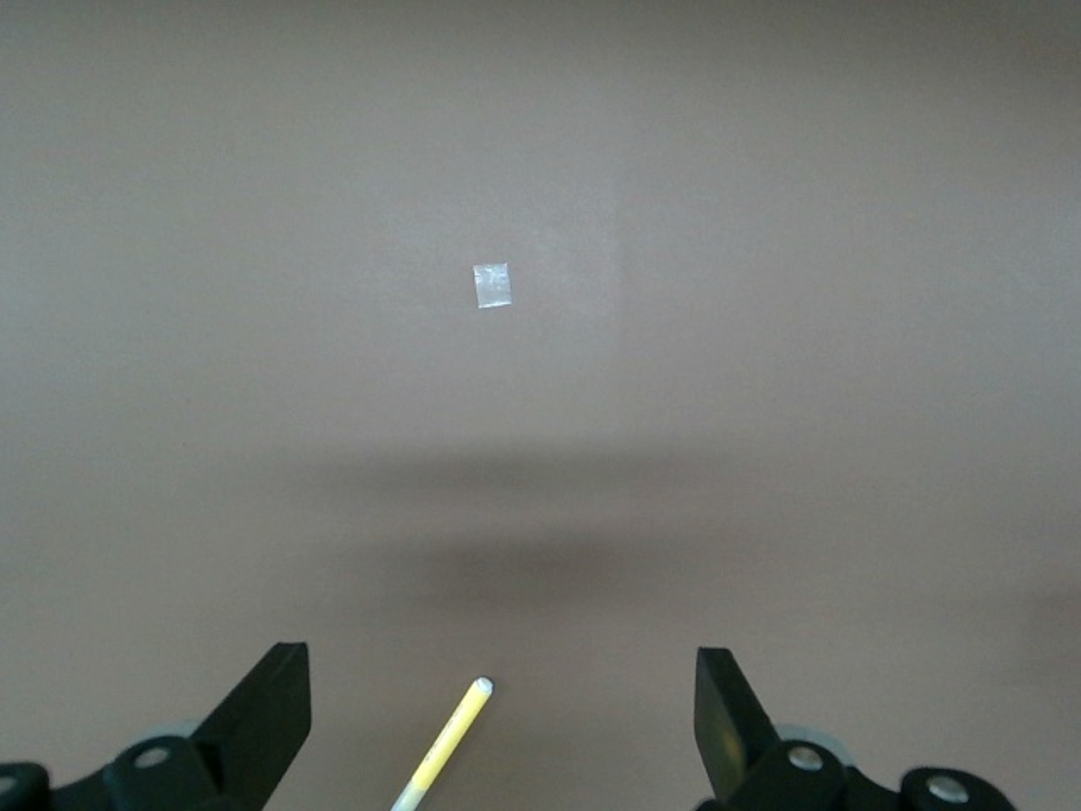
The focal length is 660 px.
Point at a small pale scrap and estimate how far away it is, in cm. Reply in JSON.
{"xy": [494, 277], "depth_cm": 46.6}
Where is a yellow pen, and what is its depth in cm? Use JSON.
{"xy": [478, 693], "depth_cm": 49.1}
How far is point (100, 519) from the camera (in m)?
0.479
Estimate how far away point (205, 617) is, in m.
0.489
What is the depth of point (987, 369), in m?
0.482
